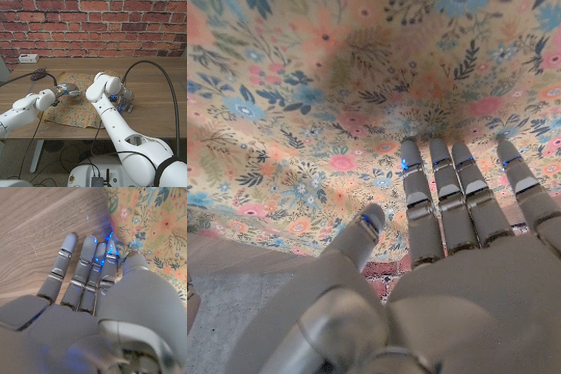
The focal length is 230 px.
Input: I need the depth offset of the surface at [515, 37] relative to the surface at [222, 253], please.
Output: -43.6cm
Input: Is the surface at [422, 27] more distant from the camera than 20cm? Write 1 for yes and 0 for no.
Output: 0
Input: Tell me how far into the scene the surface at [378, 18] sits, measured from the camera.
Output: 9.3cm
